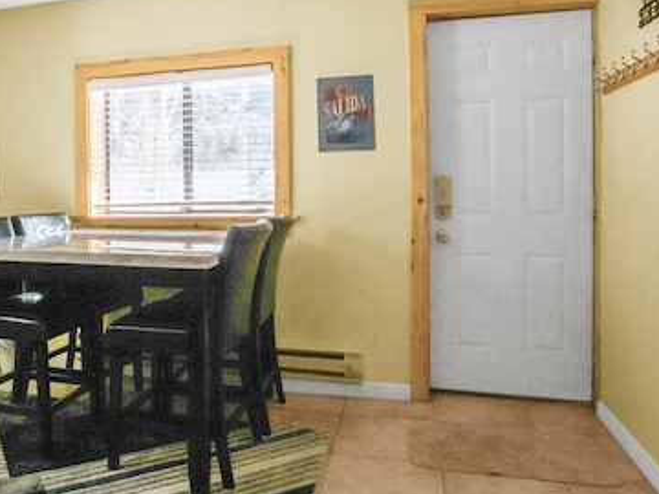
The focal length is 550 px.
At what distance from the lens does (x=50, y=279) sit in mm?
1997

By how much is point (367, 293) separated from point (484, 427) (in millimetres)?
848

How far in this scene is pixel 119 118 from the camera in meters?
3.32

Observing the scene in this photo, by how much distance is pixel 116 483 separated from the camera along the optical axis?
6.93 ft

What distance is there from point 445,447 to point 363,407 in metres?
0.54

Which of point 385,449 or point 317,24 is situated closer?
point 385,449

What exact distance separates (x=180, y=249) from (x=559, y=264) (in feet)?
6.79

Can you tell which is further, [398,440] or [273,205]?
[273,205]

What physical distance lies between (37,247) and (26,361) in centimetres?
77

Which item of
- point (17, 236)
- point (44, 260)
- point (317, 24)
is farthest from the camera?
point (317, 24)

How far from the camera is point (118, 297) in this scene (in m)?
2.67

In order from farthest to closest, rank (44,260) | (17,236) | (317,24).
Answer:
(317,24) → (17,236) → (44,260)

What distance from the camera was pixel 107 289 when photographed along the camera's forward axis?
2.61 m

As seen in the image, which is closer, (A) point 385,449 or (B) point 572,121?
(A) point 385,449

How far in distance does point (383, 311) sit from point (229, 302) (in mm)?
1313

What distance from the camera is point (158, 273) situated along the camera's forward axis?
197cm

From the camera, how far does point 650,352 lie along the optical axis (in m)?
2.51

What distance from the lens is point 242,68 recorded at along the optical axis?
316 centimetres

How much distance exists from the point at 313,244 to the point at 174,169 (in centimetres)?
99

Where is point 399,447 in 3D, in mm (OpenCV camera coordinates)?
(288, 889, 2654)

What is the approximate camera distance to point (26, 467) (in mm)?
2170

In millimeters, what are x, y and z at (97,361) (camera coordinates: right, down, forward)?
(-1072, 531, 2427)

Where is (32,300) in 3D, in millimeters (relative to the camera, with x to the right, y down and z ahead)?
(-1354, 252, 2317)
